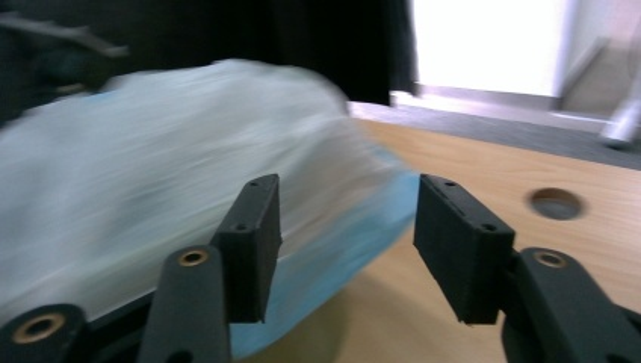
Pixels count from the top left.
Depth to point [413, 115], please. Tell me briefly.
Close to 1.85 m.
Depth to point [286, 61], please. Tell me briefly.
Close to 1.51 m.
Depth to point [573, 197], please. Tell me briefly.
Close to 0.33 m.
Depth to point [126, 43], please. Tell me briefly.
Close to 1.07 m.
Depth to point [182, 59], please. Tell me briefly.
Close to 1.20 m.
Depth to point [472, 73], please. Tell me briefly.
Close to 1.67 m.
depth from camera for point [374, 26]
Tell me briefly.
1.38 m.
what is distance between point [573, 197] and point [413, 115]
Tell me briefly.
I get 1.59 m.
